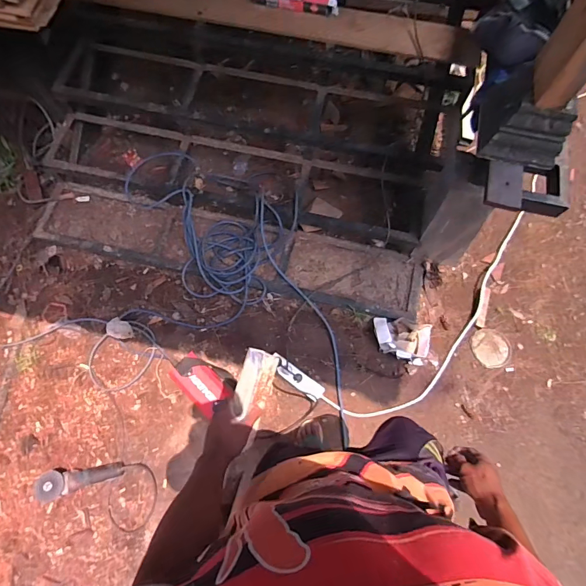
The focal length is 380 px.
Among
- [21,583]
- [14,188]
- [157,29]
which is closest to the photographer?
[21,583]

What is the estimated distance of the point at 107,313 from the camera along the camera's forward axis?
1.561 m

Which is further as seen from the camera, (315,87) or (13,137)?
(13,137)

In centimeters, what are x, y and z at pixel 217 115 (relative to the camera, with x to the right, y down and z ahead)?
(-37.2, -87.8, 188.5)

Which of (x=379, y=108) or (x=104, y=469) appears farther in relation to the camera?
(x=379, y=108)

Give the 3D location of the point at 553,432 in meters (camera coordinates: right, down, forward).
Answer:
(0.892, 0.478, 1.305)

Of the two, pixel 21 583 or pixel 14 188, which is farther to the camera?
pixel 14 188

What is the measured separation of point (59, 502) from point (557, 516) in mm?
1678

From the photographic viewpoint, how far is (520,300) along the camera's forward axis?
148.2 cm

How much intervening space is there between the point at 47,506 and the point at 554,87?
6.329 feet

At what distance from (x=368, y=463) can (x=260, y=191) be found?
122.7 cm

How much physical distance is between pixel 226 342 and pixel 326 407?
46.5 centimetres

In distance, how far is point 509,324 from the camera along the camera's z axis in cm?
144.6

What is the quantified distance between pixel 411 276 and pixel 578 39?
88.5 cm

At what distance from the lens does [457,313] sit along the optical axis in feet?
4.803

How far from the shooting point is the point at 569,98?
836 mm

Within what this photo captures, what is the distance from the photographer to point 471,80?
4.746 feet

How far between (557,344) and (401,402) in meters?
0.613

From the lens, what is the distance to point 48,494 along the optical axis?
1341mm

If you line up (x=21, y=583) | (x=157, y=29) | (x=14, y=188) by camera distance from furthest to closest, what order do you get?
(x=14, y=188)
(x=157, y=29)
(x=21, y=583)

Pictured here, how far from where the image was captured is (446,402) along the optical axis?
1.364 meters

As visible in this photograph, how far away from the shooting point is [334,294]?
1528 millimetres

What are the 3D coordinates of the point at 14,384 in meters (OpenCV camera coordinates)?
(-1.076, 0.356, 1.471)
